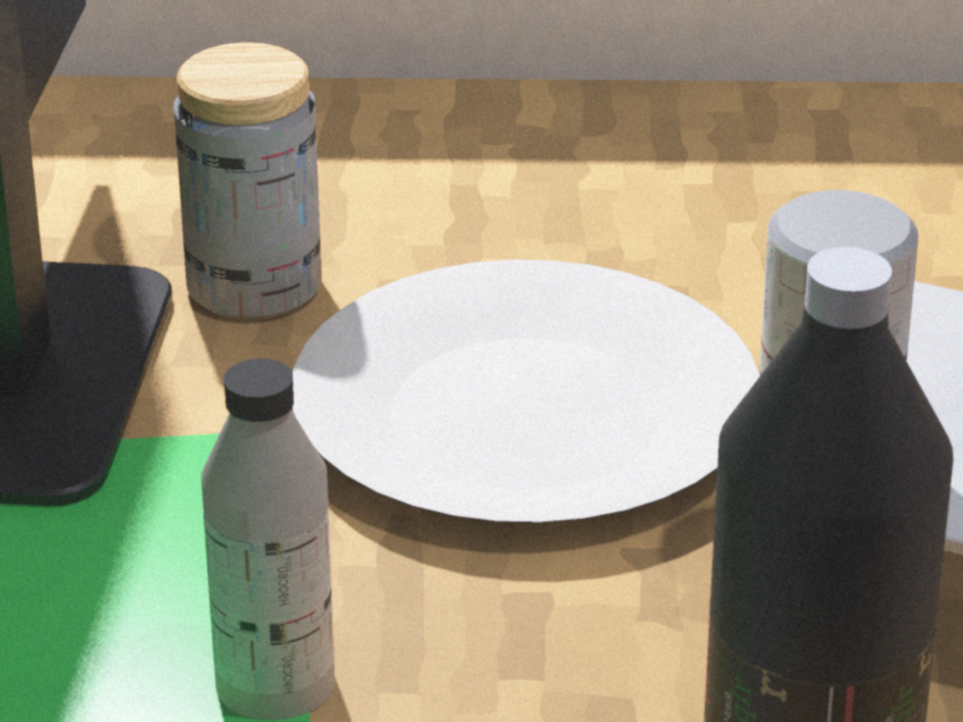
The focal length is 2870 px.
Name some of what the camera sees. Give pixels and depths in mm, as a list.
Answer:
- plate [522,389]: 1517 mm

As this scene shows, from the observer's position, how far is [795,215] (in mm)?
1267

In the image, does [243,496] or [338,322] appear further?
[338,322]

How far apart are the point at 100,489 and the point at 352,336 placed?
0.560ft

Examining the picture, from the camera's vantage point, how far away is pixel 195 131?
1521 millimetres

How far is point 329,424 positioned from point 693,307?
0.22 metres

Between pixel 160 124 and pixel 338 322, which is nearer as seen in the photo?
pixel 338 322

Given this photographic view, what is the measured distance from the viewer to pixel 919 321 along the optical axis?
1.42 metres

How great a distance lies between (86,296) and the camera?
5.194 ft

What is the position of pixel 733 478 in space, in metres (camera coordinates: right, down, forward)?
(0.093, 0.043, 1.059)

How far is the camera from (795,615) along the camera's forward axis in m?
1.07

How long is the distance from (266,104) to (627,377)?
0.24 metres

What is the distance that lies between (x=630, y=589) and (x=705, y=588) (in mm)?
36

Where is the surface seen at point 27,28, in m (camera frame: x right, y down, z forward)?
(-0.248, -0.181, 1.565)

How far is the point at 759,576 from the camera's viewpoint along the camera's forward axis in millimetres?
1066

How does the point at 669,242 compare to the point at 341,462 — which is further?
the point at 669,242

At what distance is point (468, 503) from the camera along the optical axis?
4.636 ft

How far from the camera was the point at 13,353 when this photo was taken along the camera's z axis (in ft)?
4.88
